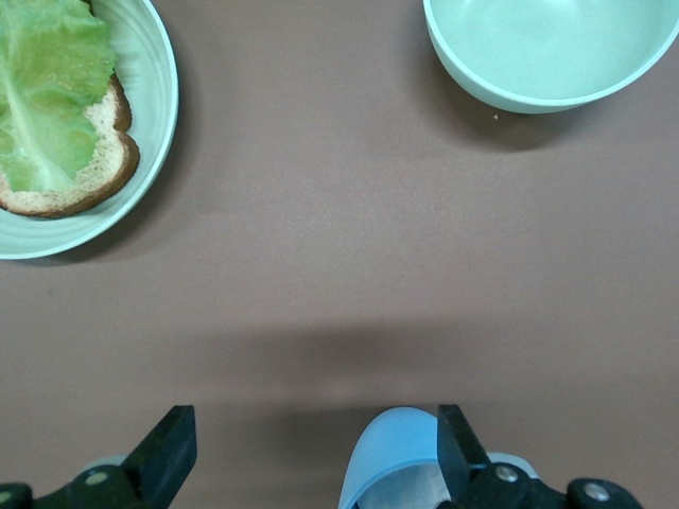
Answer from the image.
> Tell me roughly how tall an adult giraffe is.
An adult giraffe is roughly 4.3 to 5.5 metres tall.
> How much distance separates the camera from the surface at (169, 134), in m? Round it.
0.24 metres
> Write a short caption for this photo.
Making a sandwich with a gripper
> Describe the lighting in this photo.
Soft and diffuse, with blurry shadows
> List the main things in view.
Plate, bread, lettuce, bowl, blue object, black gripper fingers, brownish-gray surface
